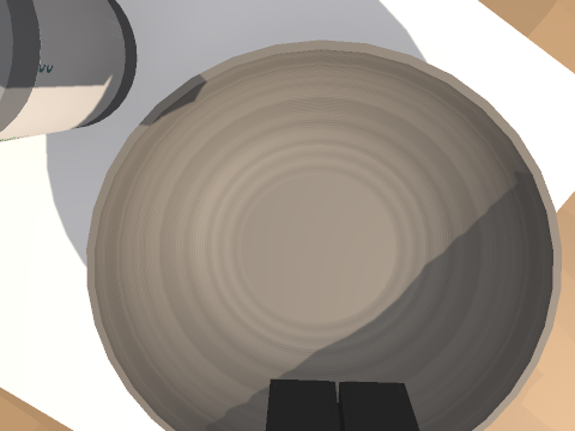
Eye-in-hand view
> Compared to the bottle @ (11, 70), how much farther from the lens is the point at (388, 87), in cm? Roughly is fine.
6 cm
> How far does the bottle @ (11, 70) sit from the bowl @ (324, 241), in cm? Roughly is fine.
14 cm
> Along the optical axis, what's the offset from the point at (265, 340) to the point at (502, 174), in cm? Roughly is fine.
-5 cm
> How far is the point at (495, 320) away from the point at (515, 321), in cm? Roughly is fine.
1 cm
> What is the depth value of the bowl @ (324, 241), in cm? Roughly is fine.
24 cm
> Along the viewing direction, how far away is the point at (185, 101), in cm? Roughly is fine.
19 cm
